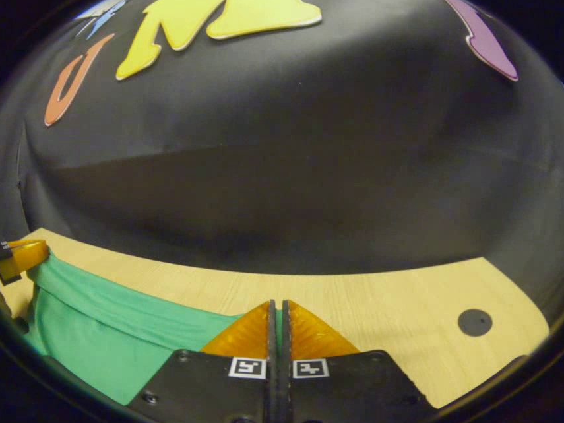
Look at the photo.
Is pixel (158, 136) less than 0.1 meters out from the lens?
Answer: Nope
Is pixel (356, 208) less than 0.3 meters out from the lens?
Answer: Yep
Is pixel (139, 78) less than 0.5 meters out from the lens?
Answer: Yep
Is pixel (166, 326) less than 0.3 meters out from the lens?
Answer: Yep
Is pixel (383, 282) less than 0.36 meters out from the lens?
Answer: Yep
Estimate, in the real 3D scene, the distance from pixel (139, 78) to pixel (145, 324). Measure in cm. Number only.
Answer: 36.9
